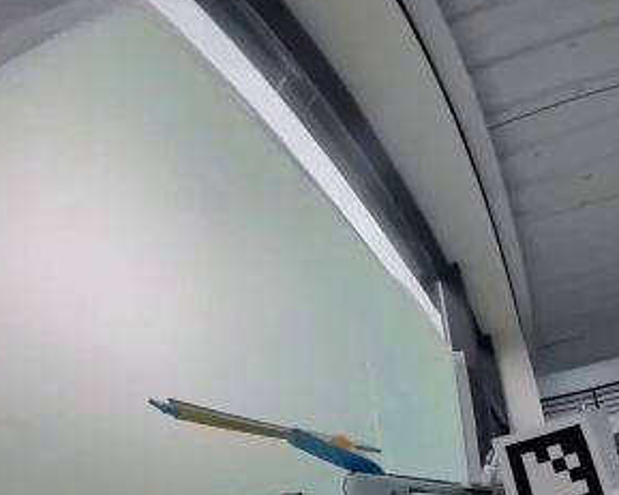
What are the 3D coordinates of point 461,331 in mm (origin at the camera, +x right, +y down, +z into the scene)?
(744, 383, 1444)

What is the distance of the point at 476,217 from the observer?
151.5 centimetres

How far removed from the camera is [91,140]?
0.350m

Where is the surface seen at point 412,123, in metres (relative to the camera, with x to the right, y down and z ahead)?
(0.383, -0.495, 1.244)

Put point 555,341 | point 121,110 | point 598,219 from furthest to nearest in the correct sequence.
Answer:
point 555,341, point 598,219, point 121,110

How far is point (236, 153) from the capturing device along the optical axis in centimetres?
57.7

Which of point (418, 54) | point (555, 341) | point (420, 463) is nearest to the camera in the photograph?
point (420, 463)

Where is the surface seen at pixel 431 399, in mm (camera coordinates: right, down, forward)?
(387, 469, 897)

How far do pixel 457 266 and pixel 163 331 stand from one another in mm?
1724

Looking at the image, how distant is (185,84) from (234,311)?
396 mm

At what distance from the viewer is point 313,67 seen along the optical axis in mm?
1118

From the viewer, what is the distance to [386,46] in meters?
1.061

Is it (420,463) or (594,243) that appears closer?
(420,463)

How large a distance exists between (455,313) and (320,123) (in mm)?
1092

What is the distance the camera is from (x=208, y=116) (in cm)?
55.6

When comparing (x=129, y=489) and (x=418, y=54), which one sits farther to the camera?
(x=418, y=54)

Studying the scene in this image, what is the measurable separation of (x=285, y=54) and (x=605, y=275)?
2.694m

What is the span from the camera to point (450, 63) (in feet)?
3.769

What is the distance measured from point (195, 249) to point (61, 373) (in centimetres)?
21.9

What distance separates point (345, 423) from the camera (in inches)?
19.54

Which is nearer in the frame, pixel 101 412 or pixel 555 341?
pixel 101 412

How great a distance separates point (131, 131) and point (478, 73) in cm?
145.6

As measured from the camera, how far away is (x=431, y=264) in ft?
5.477
